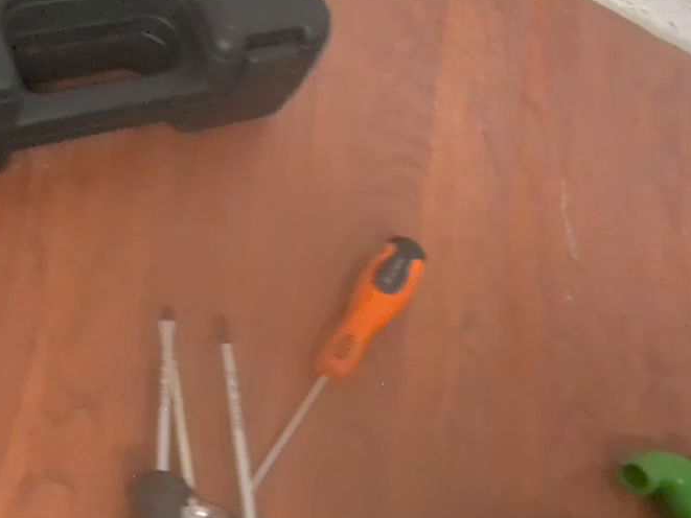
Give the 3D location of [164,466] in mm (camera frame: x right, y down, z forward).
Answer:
(-80, 87, 304)

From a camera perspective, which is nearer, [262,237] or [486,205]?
[262,237]

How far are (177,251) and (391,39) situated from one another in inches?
8.87

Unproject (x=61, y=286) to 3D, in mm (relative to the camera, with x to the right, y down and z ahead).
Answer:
(-133, 10, 314)

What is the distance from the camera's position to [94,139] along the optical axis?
35.5cm

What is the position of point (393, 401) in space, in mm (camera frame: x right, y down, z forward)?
(21, 71, 389)

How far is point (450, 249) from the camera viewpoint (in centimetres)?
45.7

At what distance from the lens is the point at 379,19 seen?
0.513m

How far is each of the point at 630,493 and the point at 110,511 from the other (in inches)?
11.76

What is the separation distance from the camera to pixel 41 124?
0.298 metres

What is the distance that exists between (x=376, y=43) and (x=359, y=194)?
0.370ft

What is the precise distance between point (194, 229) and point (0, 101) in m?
0.121

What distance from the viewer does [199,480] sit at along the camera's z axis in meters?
0.312

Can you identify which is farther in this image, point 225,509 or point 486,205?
point 486,205

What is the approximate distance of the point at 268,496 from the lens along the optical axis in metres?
0.328

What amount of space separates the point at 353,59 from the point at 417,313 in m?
0.161

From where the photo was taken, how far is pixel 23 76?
30.9 centimetres

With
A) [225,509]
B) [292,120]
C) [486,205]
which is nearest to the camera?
[225,509]

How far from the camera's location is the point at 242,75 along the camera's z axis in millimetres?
362

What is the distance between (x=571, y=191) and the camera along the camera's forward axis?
1.761ft

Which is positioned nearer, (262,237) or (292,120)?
(262,237)

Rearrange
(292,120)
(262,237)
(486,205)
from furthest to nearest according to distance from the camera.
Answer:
1. (486,205)
2. (292,120)
3. (262,237)

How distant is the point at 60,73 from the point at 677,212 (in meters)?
0.434
